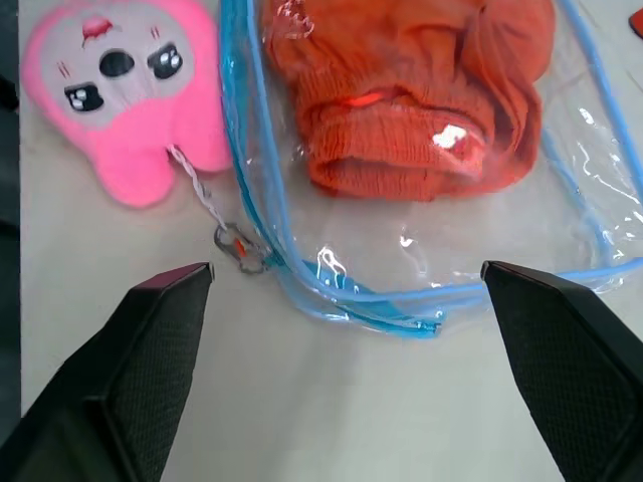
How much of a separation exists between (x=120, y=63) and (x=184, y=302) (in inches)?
5.55

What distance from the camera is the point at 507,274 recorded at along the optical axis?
0.306 feet

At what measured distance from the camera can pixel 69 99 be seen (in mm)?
172

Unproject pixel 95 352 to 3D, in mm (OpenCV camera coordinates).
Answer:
(-34, 17, 61)

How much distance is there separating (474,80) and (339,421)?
192 mm

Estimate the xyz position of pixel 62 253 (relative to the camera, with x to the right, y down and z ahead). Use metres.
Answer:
(-0.121, 0.006, 0.188)

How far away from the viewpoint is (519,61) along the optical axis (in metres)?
0.229

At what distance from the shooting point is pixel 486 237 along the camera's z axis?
0.221 meters

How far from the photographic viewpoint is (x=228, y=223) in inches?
8.05

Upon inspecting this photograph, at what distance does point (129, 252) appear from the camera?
0.192m

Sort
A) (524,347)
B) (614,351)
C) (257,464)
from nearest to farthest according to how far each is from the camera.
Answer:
(614,351)
(524,347)
(257,464)

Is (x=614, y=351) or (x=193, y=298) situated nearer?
(x=614, y=351)

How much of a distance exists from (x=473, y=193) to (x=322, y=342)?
115mm

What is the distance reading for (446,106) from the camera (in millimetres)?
204

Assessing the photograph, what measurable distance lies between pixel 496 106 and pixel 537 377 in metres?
0.179

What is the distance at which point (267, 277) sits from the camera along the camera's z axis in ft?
0.642

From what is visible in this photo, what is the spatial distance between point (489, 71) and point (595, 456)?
0.692 feet

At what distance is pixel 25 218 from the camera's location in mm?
193

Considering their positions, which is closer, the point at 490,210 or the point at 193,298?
the point at 193,298

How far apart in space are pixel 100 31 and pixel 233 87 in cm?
6.0

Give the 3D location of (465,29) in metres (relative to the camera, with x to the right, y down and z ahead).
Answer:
(0.088, -0.124, 0.232)

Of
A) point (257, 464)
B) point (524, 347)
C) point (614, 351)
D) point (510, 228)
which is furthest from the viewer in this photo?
point (510, 228)
